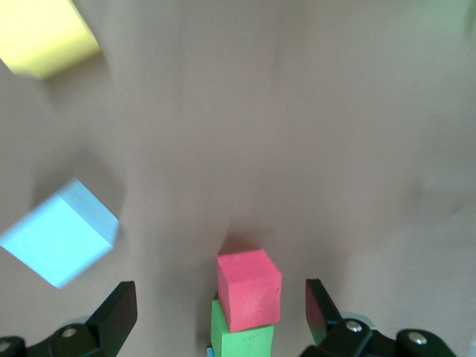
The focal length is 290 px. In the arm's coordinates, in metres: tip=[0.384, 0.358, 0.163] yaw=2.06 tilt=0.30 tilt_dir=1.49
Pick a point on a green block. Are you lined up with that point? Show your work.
Green block: pixel (253, 342)
Spot straight below the gripper: (190, 194)
Offset right in the image: about 0.055 m
Offset up in the image: about -0.163 m
Image right, in the arm's axes = (cos(yaw), sin(yaw)) = (cos(2.06), sin(2.06)) = (-0.470, 0.883)
Image up, in the arm's axes = (-sin(yaw), cos(yaw)) = (-0.883, -0.470)
Move = offset right * image right + offset up * image up = 0.055 * (-0.470, 0.883) + (-0.163) * (-0.883, -0.470) = (0.118, 0.125) m
Target = tip + move = (0.384, 0.358) + (0.118, 0.125) = (0.502, 0.483) m
Length of the move = sqrt(0.118^2 + 0.125^2) = 0.172 m
Lined up (within 0.02 m)? 0.172 >= 0.02, so no
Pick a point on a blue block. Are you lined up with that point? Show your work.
Blue block: pixel (70, 230)
Spot straight below the gripper: (190, 194)
Offset right in the image: about -0.107 m
Offset up in the image: about -0.004 m
Image right, in the arm's axes = (cos(yaw), sin(yaw)) = (cos(2.06), sin(2.06)) = (-0.470, 0.883)
Image up, in the arm's axes = (-sin(yaw), cos(yaw)) = (-0.883, -0.470)
Move = offset right * image right + offset up * image up = -0.107 * (-0.470, 0.883) + (-0.004) * (-0.883, -0.470) = (0.054, -0.093) m
Target = tip + move = (0.384, 0.358) + (0.054, -0.093) = (0.438, 0.265) m
Length of the move = sqrt(0.054^2 + (-0.093)^2) = 0.108 m
Lined up (within 0.02 m)? 0.108 >= 0.02, so no
